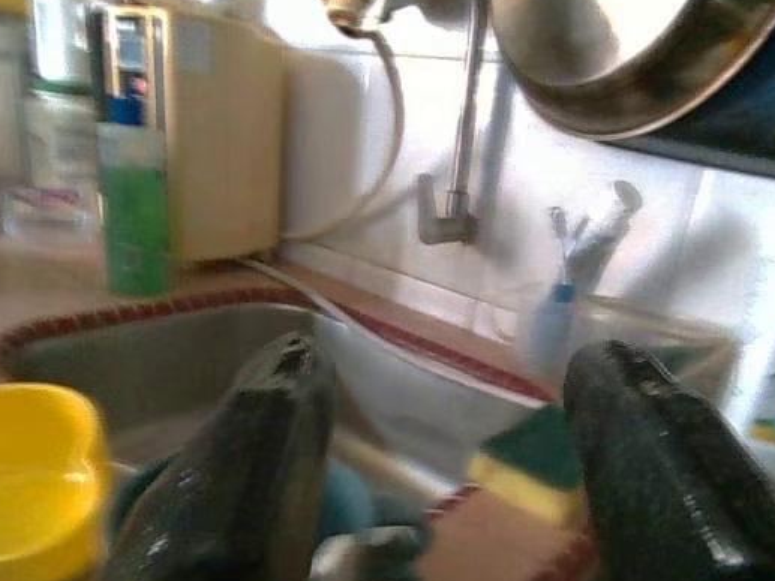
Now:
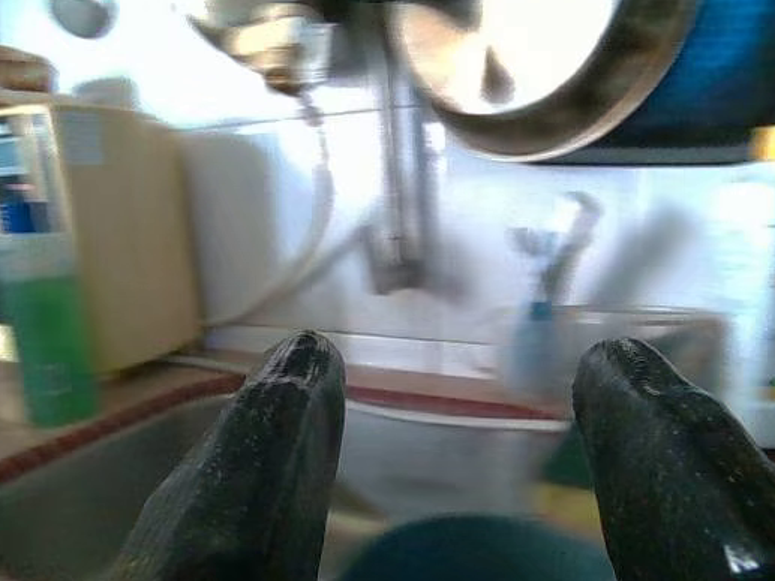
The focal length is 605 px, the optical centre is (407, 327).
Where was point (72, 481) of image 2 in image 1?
[126, 347]
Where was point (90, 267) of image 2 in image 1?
[182, 165]
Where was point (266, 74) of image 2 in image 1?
[333, 14]
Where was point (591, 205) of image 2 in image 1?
[632, 198]
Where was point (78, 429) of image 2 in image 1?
[141, 304]
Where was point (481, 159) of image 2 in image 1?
[549, 128]
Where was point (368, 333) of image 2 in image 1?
[417, 277]
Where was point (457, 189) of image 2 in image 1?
[524, 154]
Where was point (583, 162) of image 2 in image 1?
[647, 150]
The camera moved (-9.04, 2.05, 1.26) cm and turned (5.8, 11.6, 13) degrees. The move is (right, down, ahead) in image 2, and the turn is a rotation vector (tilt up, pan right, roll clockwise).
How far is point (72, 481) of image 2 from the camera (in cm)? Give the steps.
Same point in image 1: (126, 347)
Lens distortion: small
With the camera's turn undone = (126, 347) rotated by (-5.8, -11.6, -13) degrees = (-24, 502)
Parallax in x = -24 - 72 = -96 px
Pixels from centre = -24 - 407 = -431 px
Depth = (focal length * move right - pixels from centre * move ahead) / parallax = (605 * (-9.04) - (-431) * 1.26) / (-96) = (-5469.2 - (-543.06)) / (-96) = -4926.14 / (-96) = 51.3 cm
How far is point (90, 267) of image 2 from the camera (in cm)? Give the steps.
Same point in image 1: (182, 165)
Lens distortion: small
With the camera's turn undone = (182, 165) rotated by (-5.8, -11.6, -13) degrees = (8, 289)
Parallax in x = 8 - 90 = -82 px
Pixels from centre = 8 - 407 = -399 px
Depth = (focal length * move right - pixels from centre * move ahead) / parallax = (605 * (-9.04) - (-399) * 1.26) / (-82) = (-5469.2 - (-502.74)) / (-82) = -4966.46 / (-82) = 60.6 cm
